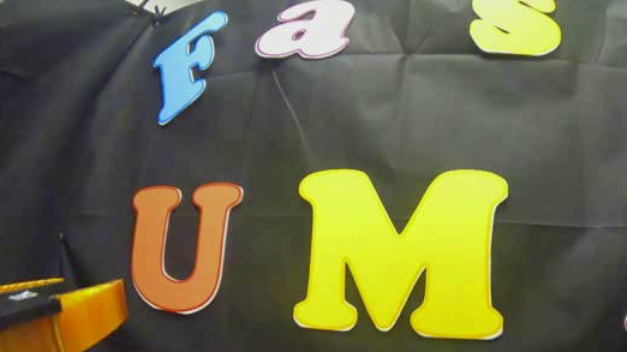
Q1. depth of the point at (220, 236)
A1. 0.722 m

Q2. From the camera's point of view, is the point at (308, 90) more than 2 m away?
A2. Nope

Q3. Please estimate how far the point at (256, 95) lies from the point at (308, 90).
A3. 0.114 m

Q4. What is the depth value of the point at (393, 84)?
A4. 0.706 m

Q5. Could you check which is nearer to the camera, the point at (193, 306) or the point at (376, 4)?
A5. The point at (193, 306)

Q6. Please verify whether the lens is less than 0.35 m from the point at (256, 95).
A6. Nope

